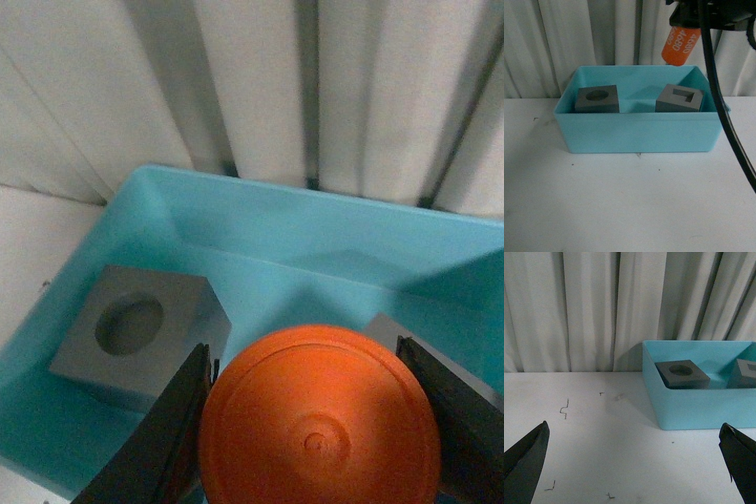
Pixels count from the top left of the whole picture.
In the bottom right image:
- fingers to the box at pixel (695, 407) forward along the gripper's pointing direction (inches): 9
- the box at pixel (695, 407) left/right of gripper: right
